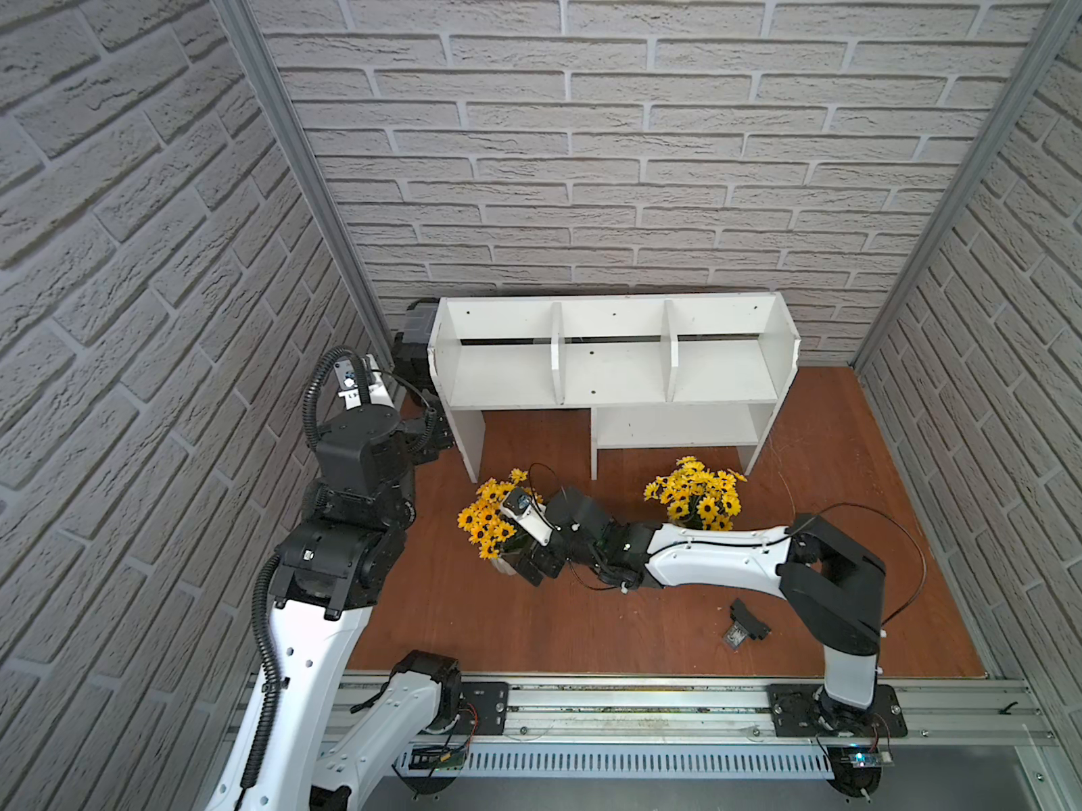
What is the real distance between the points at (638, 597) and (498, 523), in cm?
28.6
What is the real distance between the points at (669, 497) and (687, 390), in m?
0.19
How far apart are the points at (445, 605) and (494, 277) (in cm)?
68.6
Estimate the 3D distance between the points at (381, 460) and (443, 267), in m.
0.76
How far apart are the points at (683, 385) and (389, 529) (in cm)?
56.0
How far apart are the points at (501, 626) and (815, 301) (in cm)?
95.8
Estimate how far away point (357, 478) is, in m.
0.42
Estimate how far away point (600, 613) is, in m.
0.85
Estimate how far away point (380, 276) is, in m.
1.10
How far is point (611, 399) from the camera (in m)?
0.83
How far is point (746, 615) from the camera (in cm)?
84.2
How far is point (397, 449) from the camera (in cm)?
44.6
